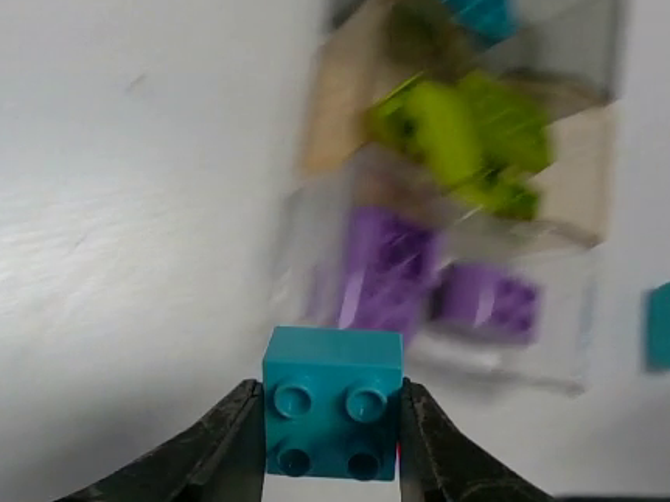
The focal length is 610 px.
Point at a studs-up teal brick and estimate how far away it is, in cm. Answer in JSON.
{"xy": [330, 379], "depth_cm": 13.8}
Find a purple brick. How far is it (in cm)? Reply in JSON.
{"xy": [482, 302], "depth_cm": 31.5}
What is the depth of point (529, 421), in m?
0.387
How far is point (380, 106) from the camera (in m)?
0.304
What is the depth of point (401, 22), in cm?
28.8
